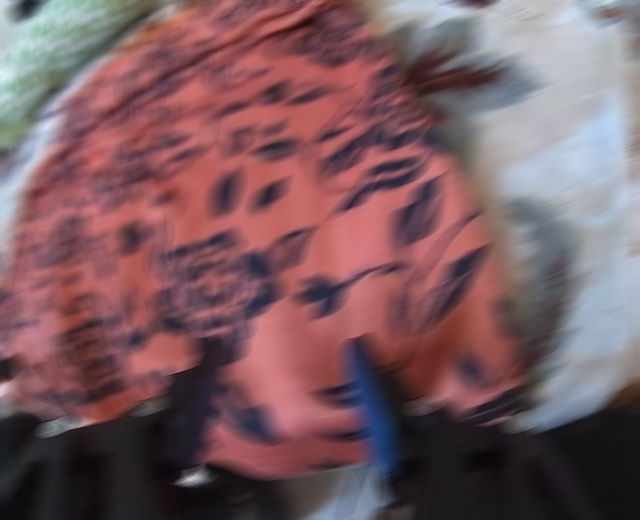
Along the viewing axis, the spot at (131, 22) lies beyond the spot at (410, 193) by 30.0cm.
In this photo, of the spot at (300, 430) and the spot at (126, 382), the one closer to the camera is the spot at (300, 430).
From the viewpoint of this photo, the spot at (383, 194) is 15.6cm away.
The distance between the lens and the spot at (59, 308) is 19.9cm.
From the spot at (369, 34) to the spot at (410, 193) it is 12.9cm.
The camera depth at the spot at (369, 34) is 18.8cm.
